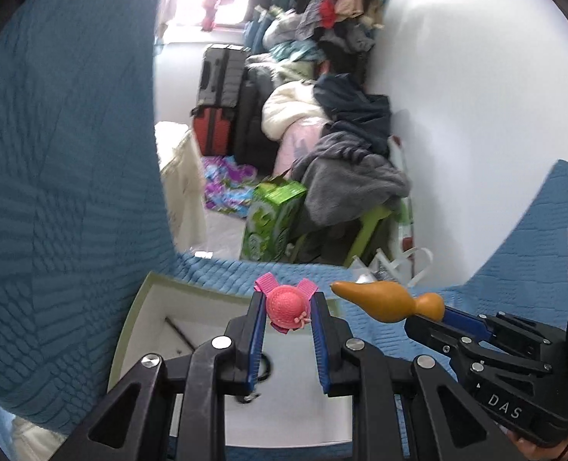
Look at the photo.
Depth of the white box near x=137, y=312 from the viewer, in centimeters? about 21.6 centimeters
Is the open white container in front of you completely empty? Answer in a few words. No, dark objects are inside.
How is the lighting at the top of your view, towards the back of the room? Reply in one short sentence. It is very bright near the top, with the light there washed out.
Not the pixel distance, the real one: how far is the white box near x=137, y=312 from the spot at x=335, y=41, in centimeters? about 149.2 centimeters
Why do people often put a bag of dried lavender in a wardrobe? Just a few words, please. To scent clothes and deter moths.
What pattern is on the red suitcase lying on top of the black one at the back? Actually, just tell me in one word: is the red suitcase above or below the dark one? Below
